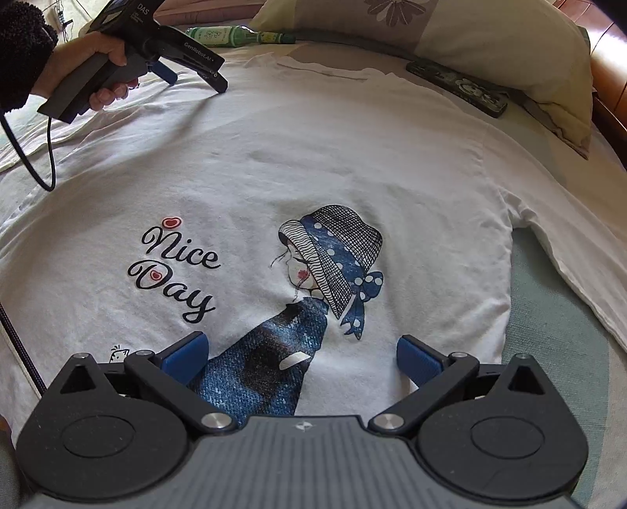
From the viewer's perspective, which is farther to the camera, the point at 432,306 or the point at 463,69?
the point at 463,69

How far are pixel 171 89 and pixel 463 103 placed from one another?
401 millimetres

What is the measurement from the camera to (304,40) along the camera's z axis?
1.400 ft

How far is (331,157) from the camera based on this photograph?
215mm

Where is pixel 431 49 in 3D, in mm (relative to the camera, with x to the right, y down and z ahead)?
(208, -357, 340)

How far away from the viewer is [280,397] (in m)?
0.13

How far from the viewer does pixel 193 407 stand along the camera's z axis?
61mm

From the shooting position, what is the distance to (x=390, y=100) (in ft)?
0.91

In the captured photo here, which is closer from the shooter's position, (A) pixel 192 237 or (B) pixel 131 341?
(B) pixel 131 341

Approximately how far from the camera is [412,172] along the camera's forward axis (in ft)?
0.68

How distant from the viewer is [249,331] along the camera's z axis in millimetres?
148

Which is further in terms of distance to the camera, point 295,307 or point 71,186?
point 71,186

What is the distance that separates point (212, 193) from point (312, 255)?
88 mm

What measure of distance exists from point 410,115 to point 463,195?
124mm

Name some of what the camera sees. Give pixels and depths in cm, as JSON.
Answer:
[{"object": "white T-shirt", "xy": [274, 165], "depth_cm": 21.2}]

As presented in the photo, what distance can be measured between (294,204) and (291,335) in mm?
88

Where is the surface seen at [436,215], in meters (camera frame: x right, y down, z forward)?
(0.091, -0.038, 0.184)

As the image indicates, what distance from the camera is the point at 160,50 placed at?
0.21 meters
